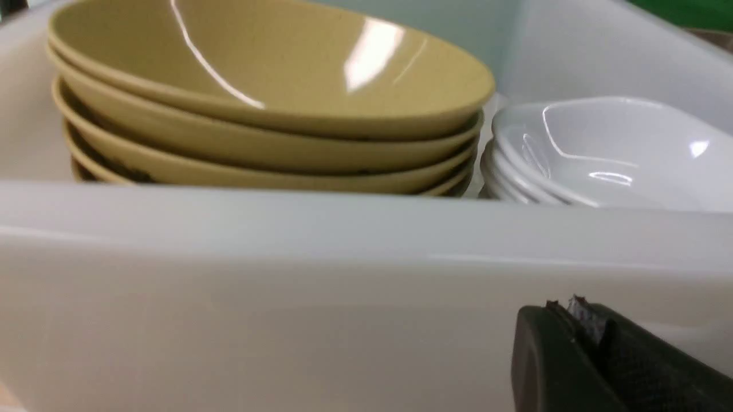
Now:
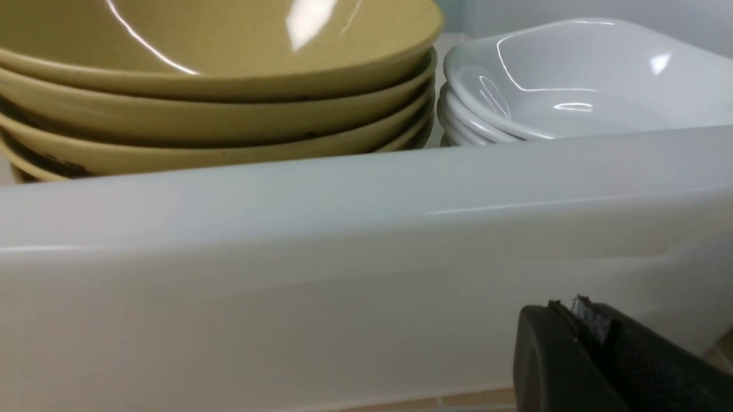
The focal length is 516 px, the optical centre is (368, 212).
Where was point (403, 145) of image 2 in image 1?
[445, 192]
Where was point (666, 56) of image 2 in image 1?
[705, 143]
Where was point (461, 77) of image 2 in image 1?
[508, 135]
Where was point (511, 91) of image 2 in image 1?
[552, 155]
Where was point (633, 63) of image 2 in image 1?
[672, 144]
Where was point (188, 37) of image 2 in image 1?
[250, 69]
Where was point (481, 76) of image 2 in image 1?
[525, 137]
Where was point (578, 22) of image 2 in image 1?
[622, 99]
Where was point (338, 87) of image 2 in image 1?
[395, 133]
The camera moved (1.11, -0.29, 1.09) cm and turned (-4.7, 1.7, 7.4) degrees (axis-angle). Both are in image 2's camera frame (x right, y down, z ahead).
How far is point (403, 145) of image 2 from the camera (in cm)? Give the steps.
In image 1: (445, 192)
Lens distortion: small
Corrected for the turn = (445, 192) rotated by (4.7, -1.7, -7.4) degrees = (424, 141)
Shift in x = 424 - 403 = 21 px
Pixels from centre = 424 - 368 = 56 px
Depth = (focal length * move right - pixels from centre * move ahead) / shift = (516 * 1.11 - 56 * 1.09) / 21 = (572.76 - 61.04) / 21 = 511.72 / 21 = 24.4 cm
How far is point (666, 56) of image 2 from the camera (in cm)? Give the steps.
In image 1: (705, 143)
Lens distortion: small
Corrected for the turn = (705, 143) rotated by (4.7, -1.7, -7.4) degrees = (675, 59)
Shift in x = 675 - 666 = 9 px, too small to triangulate
Depth ≈ 25.9 cm
